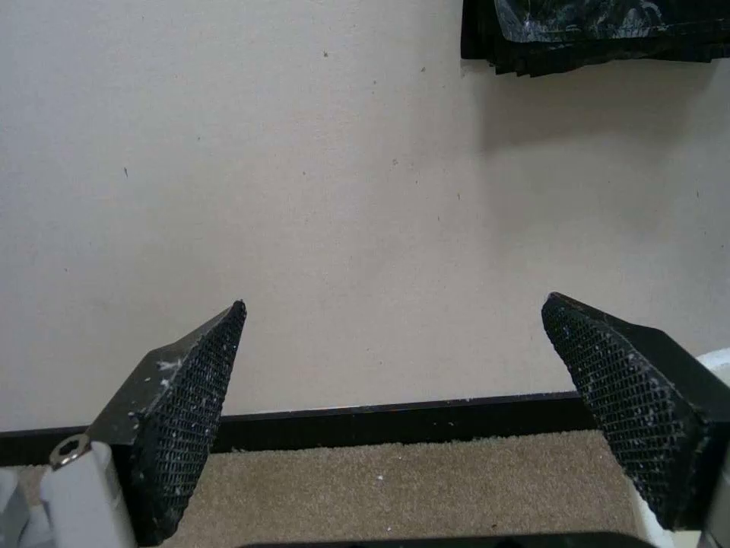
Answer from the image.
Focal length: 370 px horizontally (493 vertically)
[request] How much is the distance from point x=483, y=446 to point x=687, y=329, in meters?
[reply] It comes to 0.305 m.
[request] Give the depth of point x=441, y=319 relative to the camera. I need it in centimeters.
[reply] Looks like 51.3 cm.
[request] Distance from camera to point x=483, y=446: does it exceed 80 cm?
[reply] No
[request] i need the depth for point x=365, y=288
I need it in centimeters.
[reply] Its depth is about 49.8 cm.
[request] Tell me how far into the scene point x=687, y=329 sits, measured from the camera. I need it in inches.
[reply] Close to 20.0 in.
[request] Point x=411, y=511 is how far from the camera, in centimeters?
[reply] Roughly 49.7 cm.
